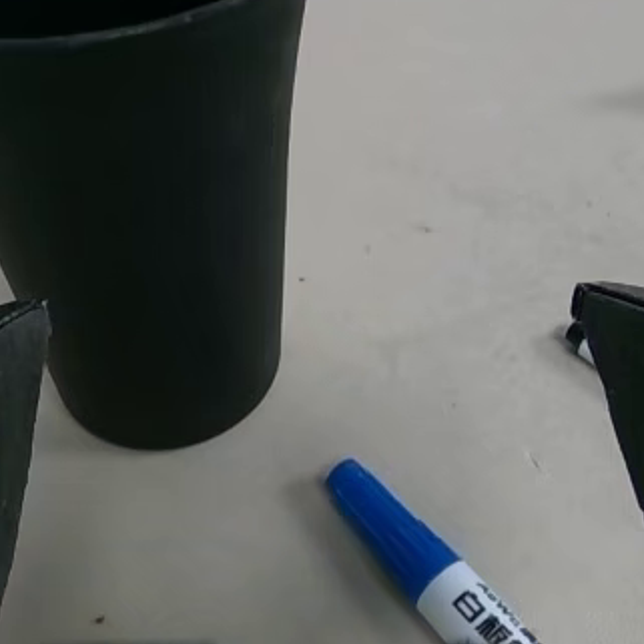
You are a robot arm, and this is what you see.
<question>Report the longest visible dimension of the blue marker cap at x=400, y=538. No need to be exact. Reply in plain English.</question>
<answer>Lengthwise, the blue marker cap at x=400, y=538 comes in at around 0.03 metres.</answer>
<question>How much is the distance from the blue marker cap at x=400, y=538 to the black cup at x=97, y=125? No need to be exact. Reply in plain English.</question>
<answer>The estimated distance from the black cup at x=97, y=125 to the blue marker cap at x=400, y=538 is 0.10 metres.</answer>
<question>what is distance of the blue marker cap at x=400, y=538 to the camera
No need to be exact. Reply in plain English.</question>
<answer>In this image, the depth of the blue marker cap at x=400, y=538 is roughly 0.16 metres.</answer>
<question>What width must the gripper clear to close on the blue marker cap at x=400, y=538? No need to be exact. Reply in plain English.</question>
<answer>For the blue marker cap at x=400, y=538, the width is 0.01 metres.</answer>
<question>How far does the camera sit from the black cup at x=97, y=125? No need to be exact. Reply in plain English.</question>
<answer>The black cup at x=97, y=125 appears at a camera distance of 0.12 metres.</answer>
